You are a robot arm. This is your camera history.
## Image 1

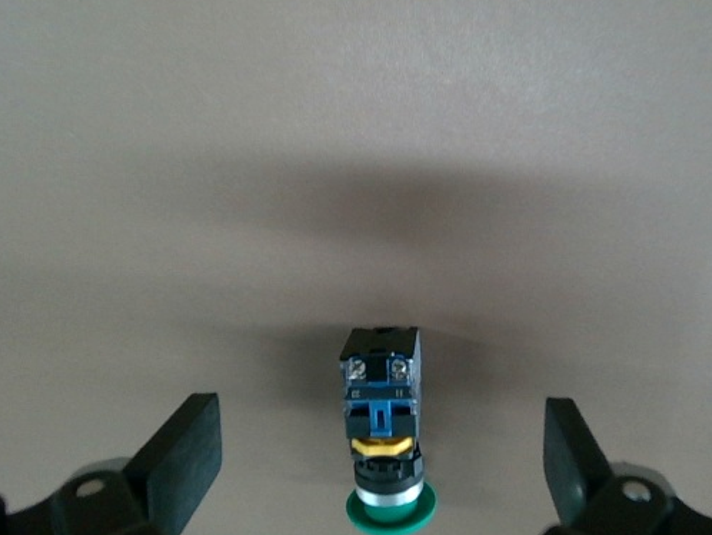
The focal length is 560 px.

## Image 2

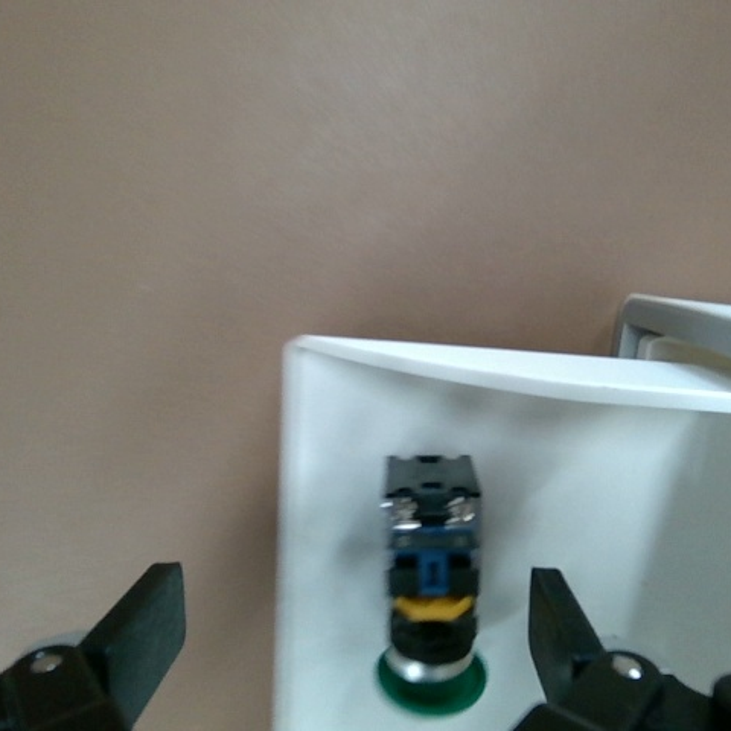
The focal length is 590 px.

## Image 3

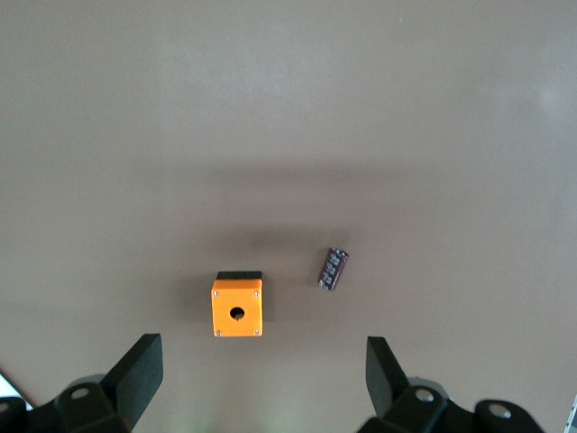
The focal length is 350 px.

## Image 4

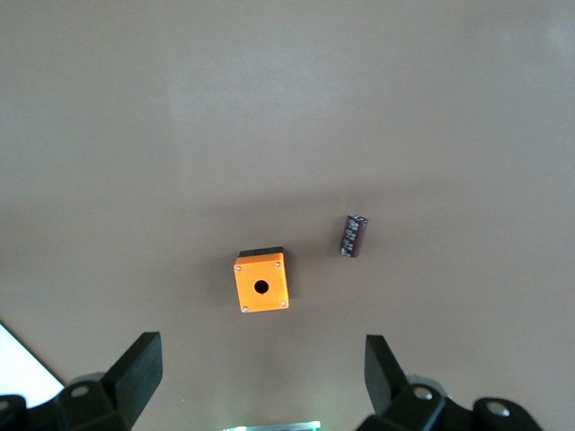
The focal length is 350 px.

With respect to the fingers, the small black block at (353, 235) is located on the right.
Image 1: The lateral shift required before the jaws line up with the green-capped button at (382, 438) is 0.005m to the left.
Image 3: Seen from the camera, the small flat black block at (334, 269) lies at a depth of 0.541m.
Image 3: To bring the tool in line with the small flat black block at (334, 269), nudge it right.
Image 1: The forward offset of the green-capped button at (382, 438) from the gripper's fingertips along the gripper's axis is 0.047m.
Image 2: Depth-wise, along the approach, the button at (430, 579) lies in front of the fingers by 0.022m.
